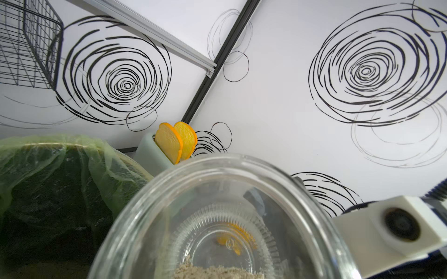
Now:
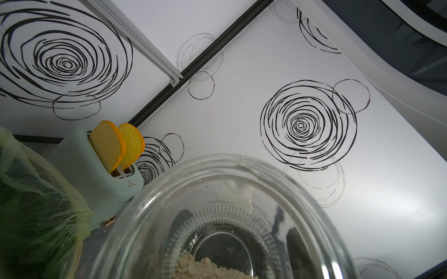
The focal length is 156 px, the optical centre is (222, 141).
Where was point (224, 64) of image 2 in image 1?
[255, 35]
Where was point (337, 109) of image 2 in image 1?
[424, 31]
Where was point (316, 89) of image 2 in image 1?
[382, 16]
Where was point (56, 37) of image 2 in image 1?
[116, 66]
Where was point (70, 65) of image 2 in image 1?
[129, 85]
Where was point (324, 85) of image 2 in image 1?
[396, 5]
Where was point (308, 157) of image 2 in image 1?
[384, 108]
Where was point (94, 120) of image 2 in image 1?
[155, 125]
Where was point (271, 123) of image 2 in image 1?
[323, 81]
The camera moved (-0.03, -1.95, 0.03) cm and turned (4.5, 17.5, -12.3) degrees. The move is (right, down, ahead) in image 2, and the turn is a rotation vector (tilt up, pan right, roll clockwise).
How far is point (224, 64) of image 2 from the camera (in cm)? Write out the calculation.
Same point in image 1: (255, 35)
Lens distortion: small, but non-square pixels can throw off triangulation
Estimated depth ~ 65.9 cm
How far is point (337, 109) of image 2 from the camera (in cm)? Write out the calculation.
Same point in image 1: (424, 31)
Lens distortion: small, but non-square pixels can throw off triangulation
Estimated depth ~ 56.0 cm
